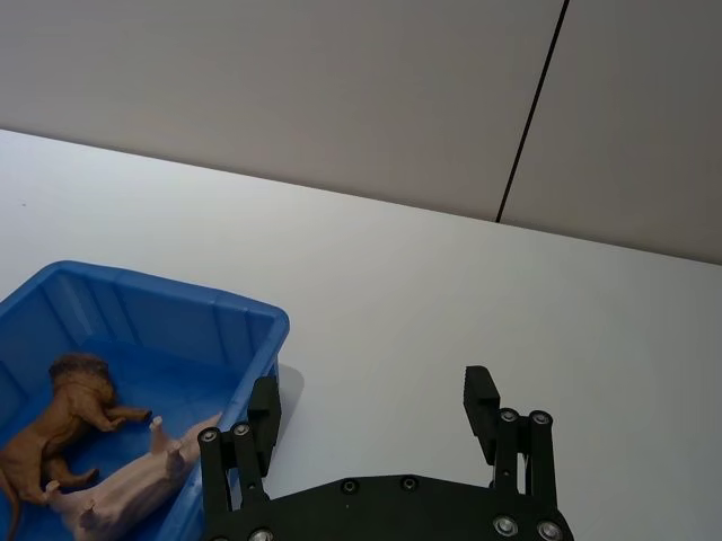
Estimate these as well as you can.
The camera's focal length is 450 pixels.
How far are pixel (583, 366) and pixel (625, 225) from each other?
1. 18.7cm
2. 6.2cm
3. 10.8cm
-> 1.
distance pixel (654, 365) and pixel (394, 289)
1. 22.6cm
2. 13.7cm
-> 1.
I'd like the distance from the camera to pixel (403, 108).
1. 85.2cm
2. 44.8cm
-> 2.
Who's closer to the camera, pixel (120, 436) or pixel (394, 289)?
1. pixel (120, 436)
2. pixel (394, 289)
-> 1.
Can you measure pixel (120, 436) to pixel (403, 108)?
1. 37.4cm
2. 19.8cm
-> 1.
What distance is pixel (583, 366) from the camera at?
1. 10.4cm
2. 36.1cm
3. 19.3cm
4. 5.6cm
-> 2.
